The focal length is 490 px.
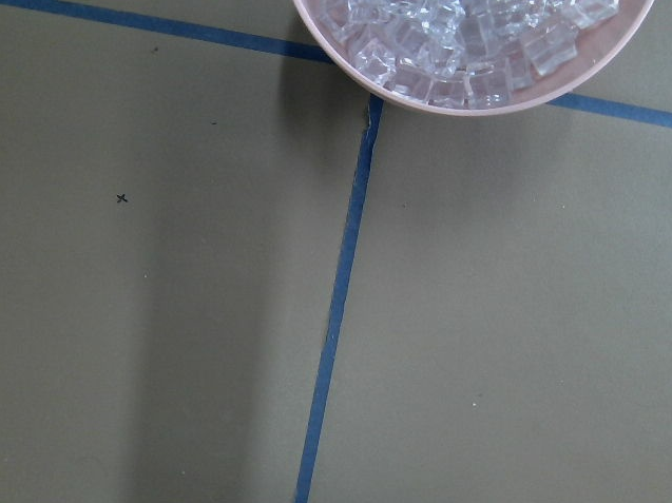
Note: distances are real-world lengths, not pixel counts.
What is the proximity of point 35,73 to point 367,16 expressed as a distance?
0.24 meters

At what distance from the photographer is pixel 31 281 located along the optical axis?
357 millimetres

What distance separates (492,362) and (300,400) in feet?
0.47

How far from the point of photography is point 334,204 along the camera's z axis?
351mm

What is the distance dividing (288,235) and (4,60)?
9.32 inches

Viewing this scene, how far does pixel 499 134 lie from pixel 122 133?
268 millimetres

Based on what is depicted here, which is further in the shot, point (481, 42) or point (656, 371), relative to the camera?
point (656, 371)

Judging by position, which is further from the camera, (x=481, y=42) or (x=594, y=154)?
(x=594, y=154)

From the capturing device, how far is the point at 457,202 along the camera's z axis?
350mm

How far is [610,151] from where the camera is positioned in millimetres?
346

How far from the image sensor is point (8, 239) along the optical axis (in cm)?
35.5

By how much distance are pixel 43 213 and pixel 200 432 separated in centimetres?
19.7

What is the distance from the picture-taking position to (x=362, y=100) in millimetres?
345

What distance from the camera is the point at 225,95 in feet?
1.13

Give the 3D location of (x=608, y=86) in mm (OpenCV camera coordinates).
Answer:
(192, -116, 343)

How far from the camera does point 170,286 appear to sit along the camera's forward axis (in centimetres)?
35.6

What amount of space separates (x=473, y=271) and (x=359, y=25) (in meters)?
0.18

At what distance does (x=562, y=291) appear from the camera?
1.161ft

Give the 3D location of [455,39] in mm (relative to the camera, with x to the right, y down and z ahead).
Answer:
(70, -125, 286)

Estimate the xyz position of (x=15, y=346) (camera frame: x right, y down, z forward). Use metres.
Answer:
(-0.237, 0.070, 0.360)
